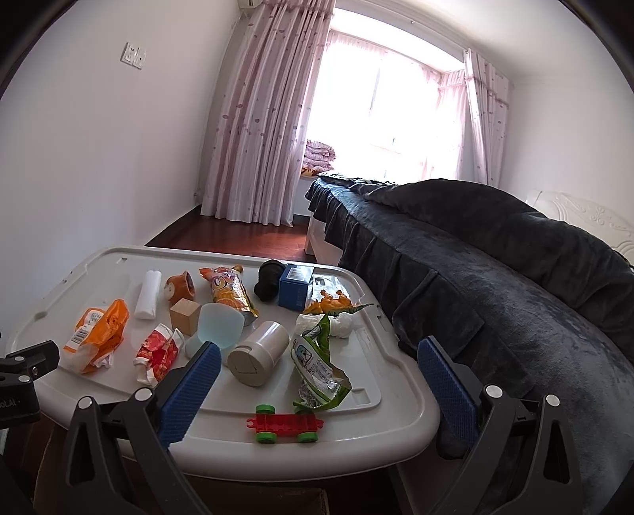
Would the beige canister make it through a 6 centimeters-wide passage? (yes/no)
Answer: yes
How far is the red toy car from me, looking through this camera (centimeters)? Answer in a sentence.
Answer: In this image, the depth of the red toy car is roughly 19.9 centimeters.
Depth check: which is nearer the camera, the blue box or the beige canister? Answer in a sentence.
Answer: Looking at the blue box and the beige canister, the camera sits closer to the beige canister.
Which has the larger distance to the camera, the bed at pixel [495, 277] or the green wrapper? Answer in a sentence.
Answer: As for the bed and the green wrapper, the farther away is the bed.
